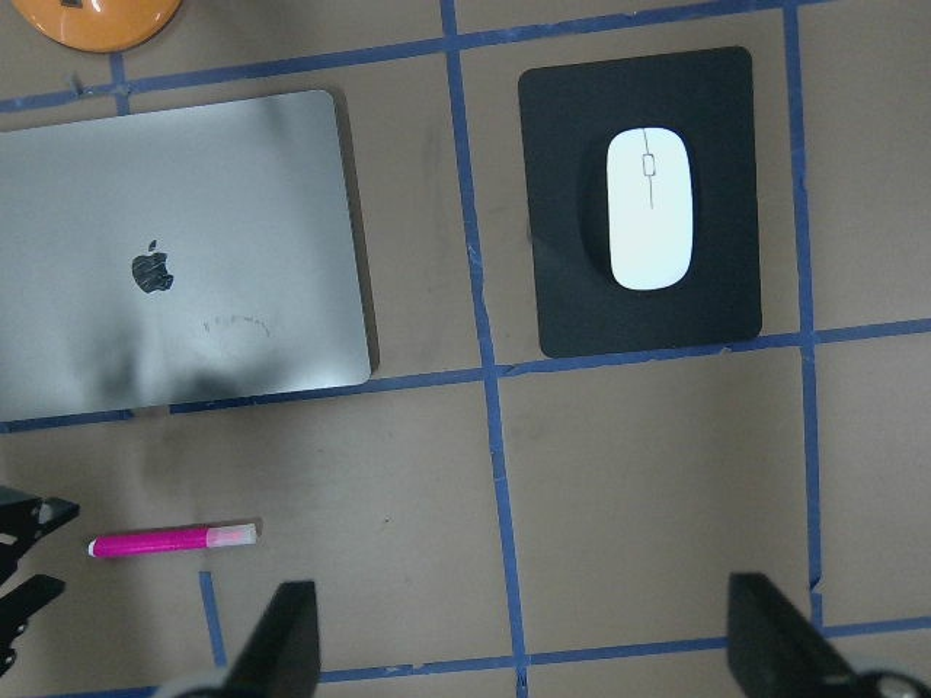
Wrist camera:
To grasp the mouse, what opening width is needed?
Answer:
6.0cm
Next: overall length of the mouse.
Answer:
11.4cm
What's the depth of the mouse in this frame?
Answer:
47.0cm
